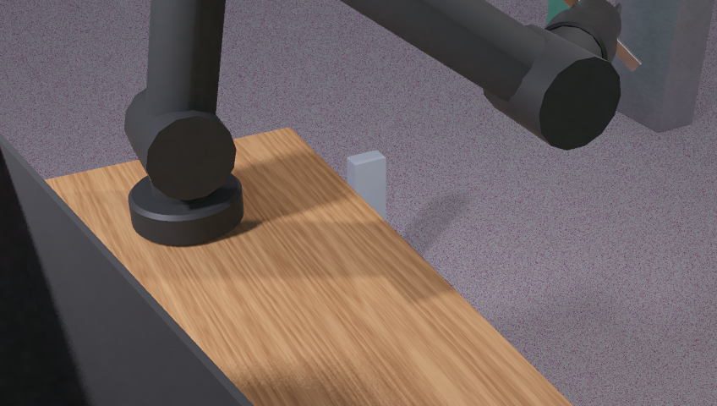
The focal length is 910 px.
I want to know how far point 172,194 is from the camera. It's roughly 86.1 cm from the lens.
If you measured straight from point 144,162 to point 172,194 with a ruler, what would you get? Somewhere around 4.1 cm.
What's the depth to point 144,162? Looks like 84.3 cm.
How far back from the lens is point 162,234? I'd say 88.0 cm.
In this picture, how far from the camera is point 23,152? It's roughly 262.1 cm from the lens.
